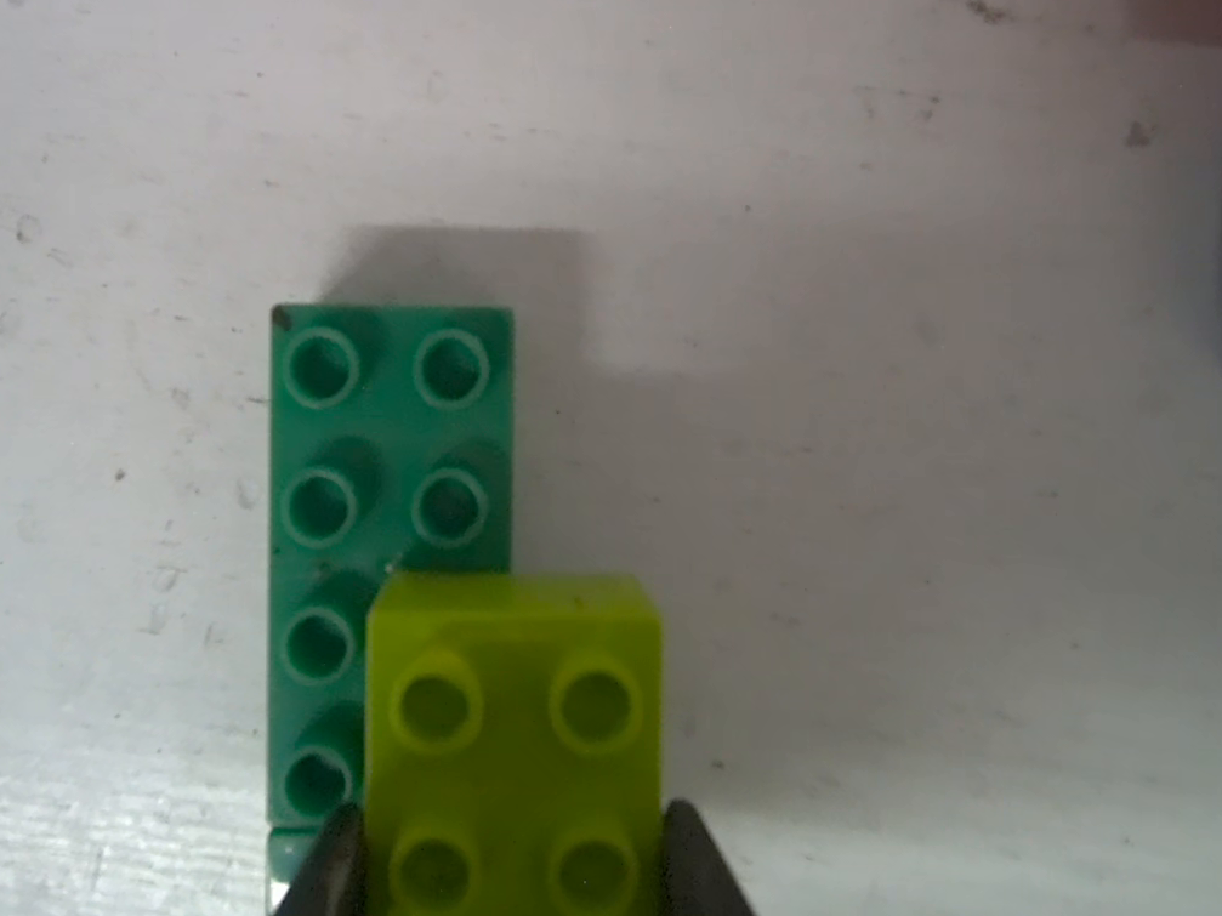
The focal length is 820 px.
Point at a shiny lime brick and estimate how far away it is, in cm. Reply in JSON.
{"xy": [513, 680], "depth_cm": 8.5}
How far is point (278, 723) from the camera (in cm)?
9.6
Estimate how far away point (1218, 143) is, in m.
0.113
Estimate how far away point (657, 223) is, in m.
0.112
